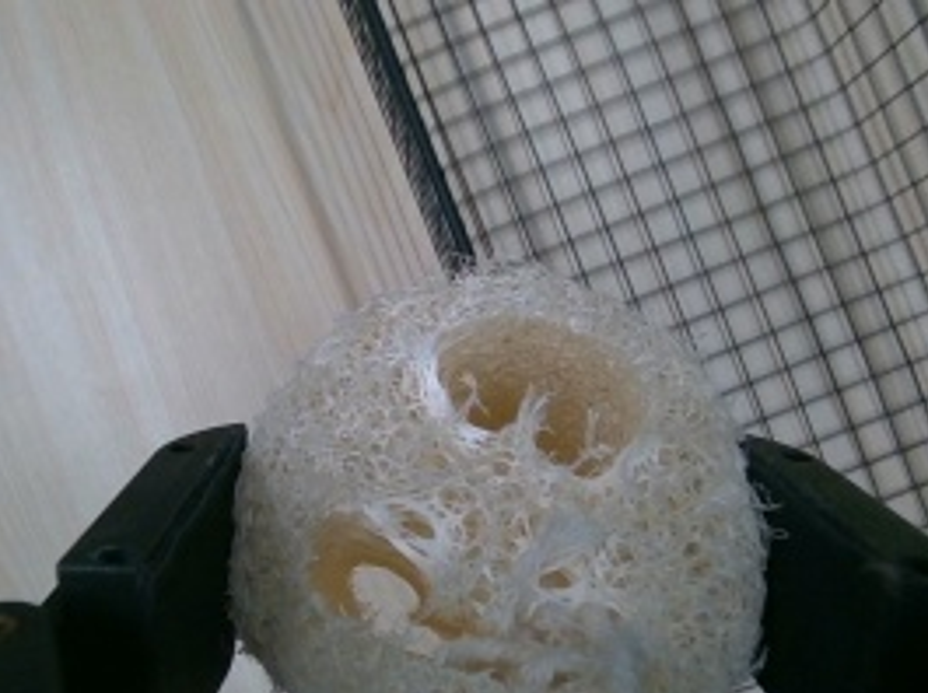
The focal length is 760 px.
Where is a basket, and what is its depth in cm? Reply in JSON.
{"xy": [803, 166], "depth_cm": 25.2}
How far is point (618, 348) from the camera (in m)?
0.084
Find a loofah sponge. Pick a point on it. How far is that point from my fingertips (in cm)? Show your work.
Where the fingertips would meet: at (461, 464), depth ≈ 11.2 cm
Loofah sponge: at (499, 551), depth ≈ 7.6 cm
Ahead = object depth - fingertip depth = 7.6 - 11.2 = -3.6 cm
Right of the fingertips ≈ 0.1 cm
Down from the fingertips ≈ 0.7 cm
Straight-line distance = sqrt(ahead^2 + right^2 + down^2) = sqrt((-3.6)^2 + 0.1^2 + 0.7^2) = 3.7 cm
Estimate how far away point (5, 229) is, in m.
0.258
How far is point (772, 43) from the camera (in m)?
0.253
